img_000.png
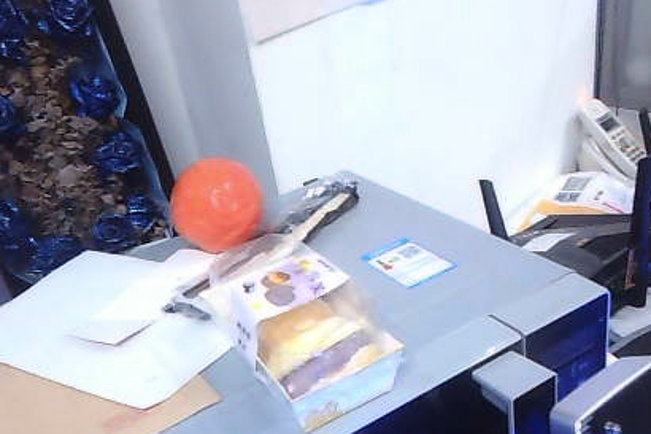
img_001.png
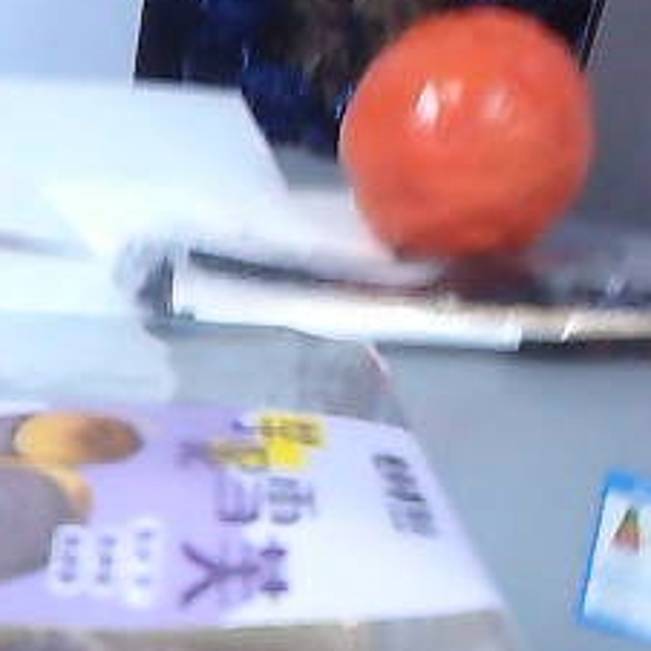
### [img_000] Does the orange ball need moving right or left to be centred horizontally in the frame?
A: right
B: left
A

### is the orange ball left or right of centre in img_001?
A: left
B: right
B

